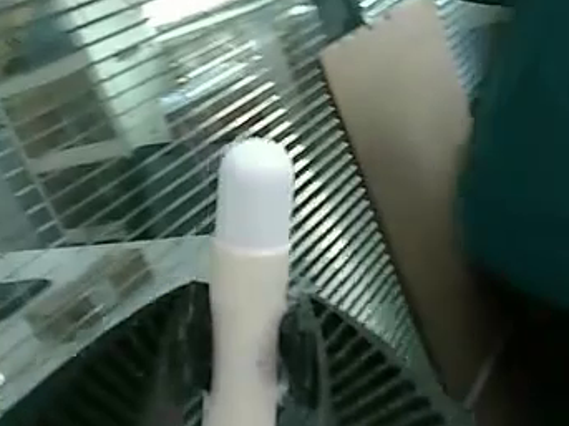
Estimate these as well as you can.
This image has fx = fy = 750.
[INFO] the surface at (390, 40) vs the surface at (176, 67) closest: The surface at (176, 67)
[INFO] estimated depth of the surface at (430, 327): 1.57 m
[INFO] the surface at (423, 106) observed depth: 1.59 m
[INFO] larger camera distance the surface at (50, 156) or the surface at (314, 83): The surface at (314, 83)
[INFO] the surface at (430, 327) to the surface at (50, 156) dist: 0.94 m
